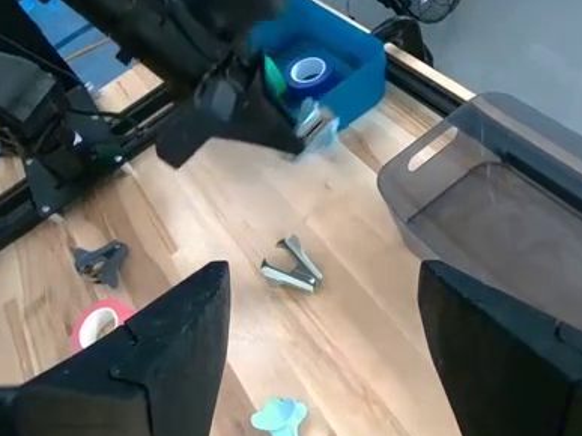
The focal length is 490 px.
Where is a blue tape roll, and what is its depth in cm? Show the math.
Pixel: (309, 74)
Endpoints: (286, 79), (331, 73)
Size in the image = sqrt((331 - 286)^2 + (79 - 73)^2) = 45 px
Physical size ≈ 5.4 cm
Distance from the camera = focal length * physical size / size in the image = 490 * 5.4 / 45 = 58.8 cm
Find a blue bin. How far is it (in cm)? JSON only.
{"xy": [309, 32], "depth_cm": 64.2}
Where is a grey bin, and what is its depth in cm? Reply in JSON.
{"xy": [519, 203], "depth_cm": 43.5}
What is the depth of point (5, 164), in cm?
71.1
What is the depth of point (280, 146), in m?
0.383
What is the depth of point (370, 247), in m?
0.457
